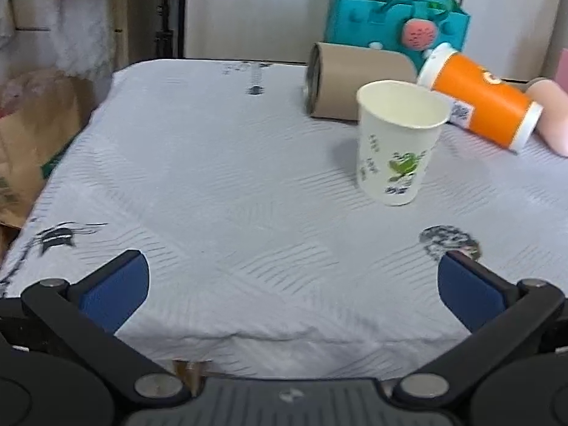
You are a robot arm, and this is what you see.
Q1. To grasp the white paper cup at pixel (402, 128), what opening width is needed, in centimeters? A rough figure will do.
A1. roughly 6 centimeters

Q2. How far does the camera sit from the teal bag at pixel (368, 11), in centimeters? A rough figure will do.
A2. roughly 88 centimeters

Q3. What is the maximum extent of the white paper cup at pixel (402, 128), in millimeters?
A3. roughly 96 millimeters

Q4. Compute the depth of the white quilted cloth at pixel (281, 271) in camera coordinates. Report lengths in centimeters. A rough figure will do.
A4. roughly 28 centimeters

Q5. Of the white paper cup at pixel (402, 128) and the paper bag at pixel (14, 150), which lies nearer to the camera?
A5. the white paper cup

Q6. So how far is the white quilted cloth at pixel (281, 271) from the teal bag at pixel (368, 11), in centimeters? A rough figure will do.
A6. roughly 72 centimeters

